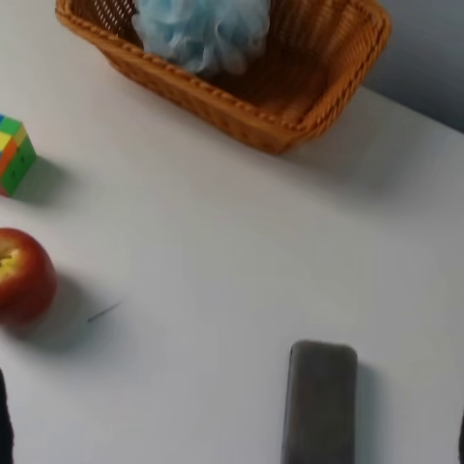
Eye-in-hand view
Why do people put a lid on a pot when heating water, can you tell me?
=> A lid keeps the heat in, so the water boils faster.
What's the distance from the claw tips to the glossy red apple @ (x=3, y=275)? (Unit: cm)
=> 36.3 cm
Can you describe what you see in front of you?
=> I see a white surface with a brown woven basket at the top, holding a pale blue mesh puff. On the left are a colourful puzzle cube and a red apple, both partly out of view. Near the bottom there is a dark grey, block-shaped object with rounded corners.
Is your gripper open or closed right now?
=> Open
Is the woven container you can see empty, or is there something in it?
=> There's something in it
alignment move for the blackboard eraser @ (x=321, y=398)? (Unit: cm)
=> Right by 8.1 cm, down by 21.3 cm
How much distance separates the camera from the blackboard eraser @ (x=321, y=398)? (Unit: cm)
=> 45.0 cm
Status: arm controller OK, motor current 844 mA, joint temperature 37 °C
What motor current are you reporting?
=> 844 mA
